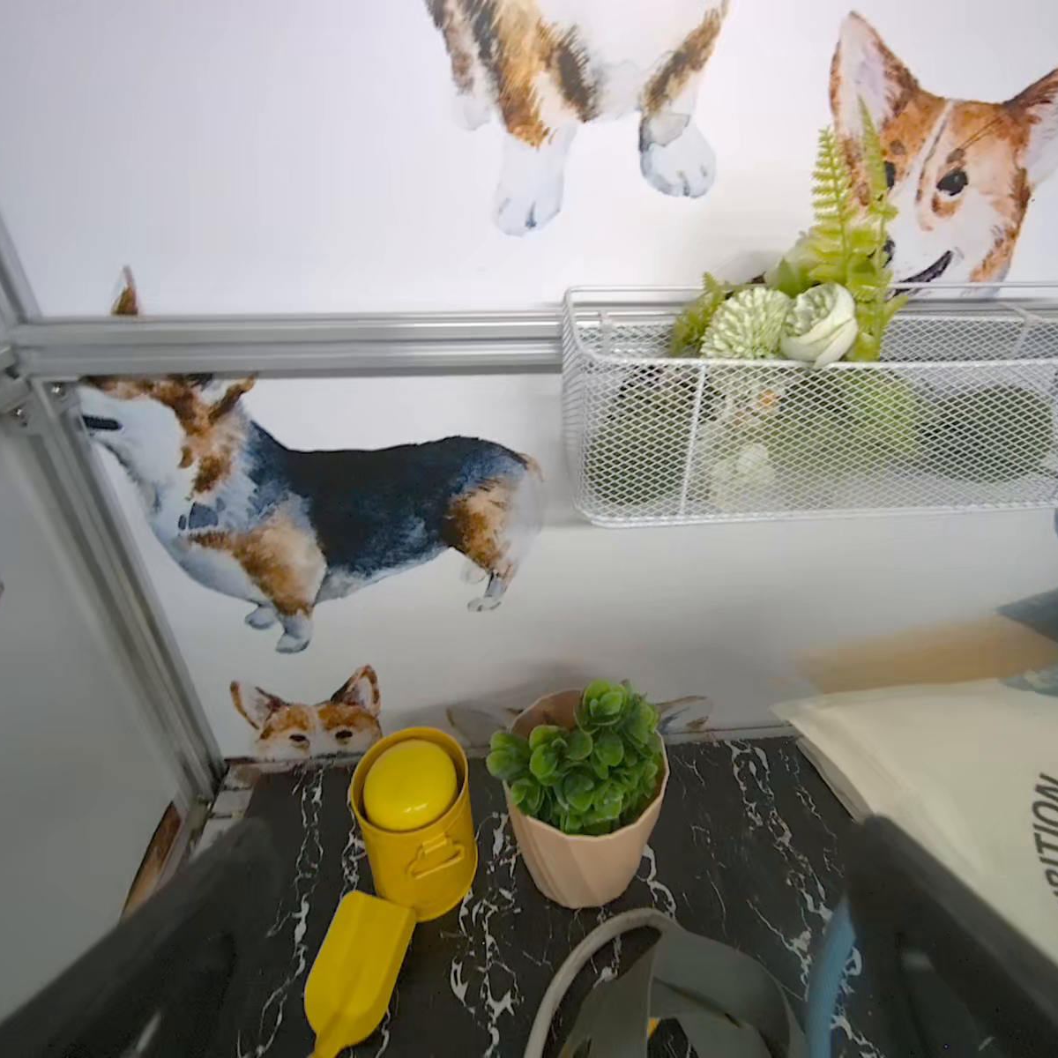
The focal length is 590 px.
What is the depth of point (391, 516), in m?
0.50
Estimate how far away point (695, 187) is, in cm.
41.5
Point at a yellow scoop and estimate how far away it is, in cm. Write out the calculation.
Position in the image: (351, 979)
Edges: (313, 966), (391, 992)
Size in pixels = sqrt((391 - 313)**2 + (992 - 966)**2) = 82 px
Physical size ~ 6.3 cm
Depth = focal length * physical size / size in pixels = 590 * 6.3 / 82 = 45.3 cm
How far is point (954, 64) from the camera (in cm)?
39.7
